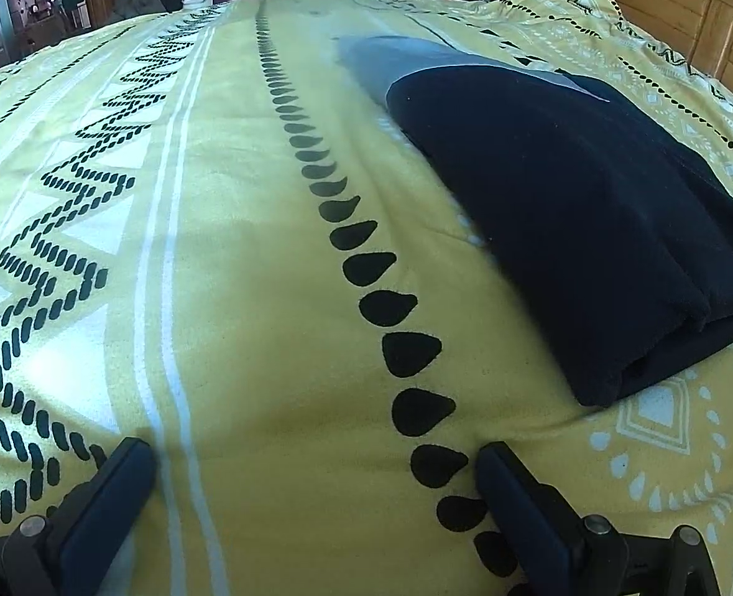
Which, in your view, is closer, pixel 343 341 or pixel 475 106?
pixel 343 341

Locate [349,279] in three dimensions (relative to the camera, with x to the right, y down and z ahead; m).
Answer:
(-0.005, -0.006, 0.126)

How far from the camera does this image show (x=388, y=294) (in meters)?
0.12

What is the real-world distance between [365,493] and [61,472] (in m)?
0.08

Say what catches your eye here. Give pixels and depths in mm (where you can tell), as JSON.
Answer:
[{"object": "wooden headboard", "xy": [704, 39]}, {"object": "dark navy garment", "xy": [594, 213], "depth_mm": 120}, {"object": "yellow patterned bedspread", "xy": [227, 269], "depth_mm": 123}, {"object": "doorway", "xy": [28, 2]}]

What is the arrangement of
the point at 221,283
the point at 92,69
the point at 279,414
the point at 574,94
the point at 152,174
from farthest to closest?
the point at 92,69, the point at 574,94, the point at 152,174, the point at 221,283, the point at 279,414

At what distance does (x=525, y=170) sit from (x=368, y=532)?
0.461 ft

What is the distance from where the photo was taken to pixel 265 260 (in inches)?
5.02

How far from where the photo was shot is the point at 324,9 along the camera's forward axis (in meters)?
0.56

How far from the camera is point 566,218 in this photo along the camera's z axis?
12.3 cm

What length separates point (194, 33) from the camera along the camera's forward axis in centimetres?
42.4

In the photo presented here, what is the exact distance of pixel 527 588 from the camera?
7.0 centimetres

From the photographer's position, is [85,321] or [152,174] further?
[152,174]

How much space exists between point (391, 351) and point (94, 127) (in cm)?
27.5

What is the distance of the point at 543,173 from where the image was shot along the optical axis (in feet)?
0.45

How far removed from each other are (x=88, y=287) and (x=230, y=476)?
8.6 centimetres

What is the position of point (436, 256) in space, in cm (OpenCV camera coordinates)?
(2.6, -1.6, 14.0)

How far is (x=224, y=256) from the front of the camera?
0.418 feet
